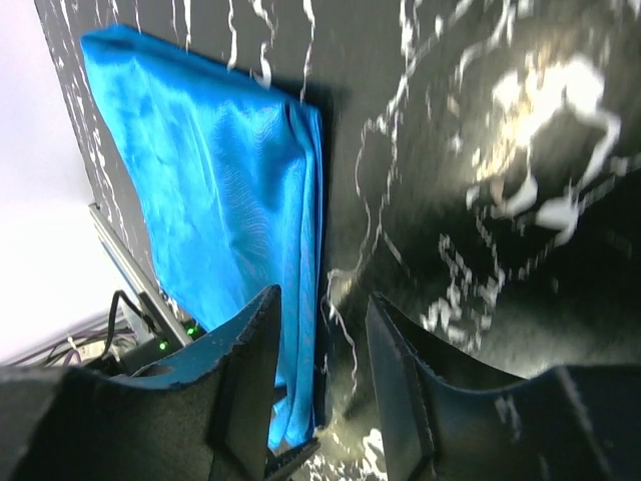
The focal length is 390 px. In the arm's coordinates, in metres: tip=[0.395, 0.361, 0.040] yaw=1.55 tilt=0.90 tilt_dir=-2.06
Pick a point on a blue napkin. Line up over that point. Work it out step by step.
Blue napkin: at (221, 154)
Where the gripper would land: (369, 269)
Error right in the image ~ -0.071 m
Error up in the image ~ 0.039 m
Image right, in the arm's axes = (cos(yaw), sin(yaw)) = (cos(1.55), sin(1.55)) = (0.021, 1.000)
Image up, in the arm's axes = (-sin(yaw), cos(yaw)) = (-1.000, 0.021)
Move = error right * image right + error up * image up = -0.071 * (0.021, 1.000) + 0.039 * (-1.000, 0.021) = (-0.040, -0.070) m
Target = tip + move = (0.395, 0.361) + (-0.040, -0.070) = (0.355, 0.291) m
Distance to move = sqrt((-0.040)**2 + (-0.070)**2) = 0.081 m
Lined up already (within 0.02 m)? 0.081 >= 0.02, so no
